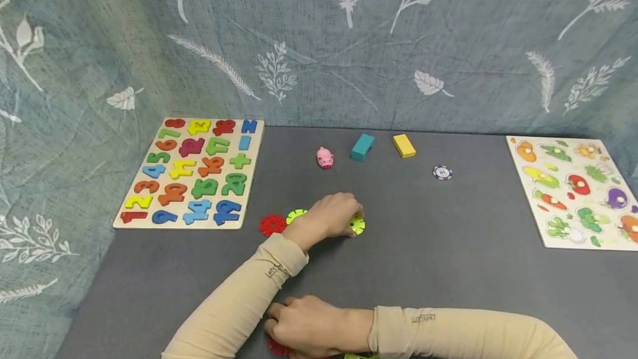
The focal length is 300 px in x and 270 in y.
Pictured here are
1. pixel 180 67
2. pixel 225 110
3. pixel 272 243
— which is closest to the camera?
pixel 272 243

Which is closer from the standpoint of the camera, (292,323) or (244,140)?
(292,323)

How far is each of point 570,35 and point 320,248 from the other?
59.0 centimetres

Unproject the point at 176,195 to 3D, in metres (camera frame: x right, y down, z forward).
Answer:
(-0.261, 0.033, 0.584)

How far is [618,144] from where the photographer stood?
0.63m

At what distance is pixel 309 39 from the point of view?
1.751 feet

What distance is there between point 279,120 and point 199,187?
0.777 feet

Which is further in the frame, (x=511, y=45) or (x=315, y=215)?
(x=511, y=45)

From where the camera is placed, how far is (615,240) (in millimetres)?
506

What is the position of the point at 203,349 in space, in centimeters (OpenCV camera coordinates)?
(-12.3, 20.2, 33.0)

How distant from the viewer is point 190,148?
654 mm

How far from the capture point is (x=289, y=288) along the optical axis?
19.45 inches

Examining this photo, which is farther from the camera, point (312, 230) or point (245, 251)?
point (245, 251)

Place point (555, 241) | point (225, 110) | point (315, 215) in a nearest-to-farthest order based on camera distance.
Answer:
1. point (315, 215)
2. point (555, 241)
3. point (225, 110)

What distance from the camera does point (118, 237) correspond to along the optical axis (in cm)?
55.1

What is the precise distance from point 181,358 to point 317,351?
0.15 m

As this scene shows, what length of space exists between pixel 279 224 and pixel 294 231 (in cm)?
13.8

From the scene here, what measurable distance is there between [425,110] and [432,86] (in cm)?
6.5

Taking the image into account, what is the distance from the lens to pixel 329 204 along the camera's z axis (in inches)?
18.52

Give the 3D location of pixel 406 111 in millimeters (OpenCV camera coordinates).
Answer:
(192, -165, 655)

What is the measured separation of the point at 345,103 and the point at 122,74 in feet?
1.32

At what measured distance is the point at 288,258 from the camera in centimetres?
39.3

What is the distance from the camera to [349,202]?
485 millimetres
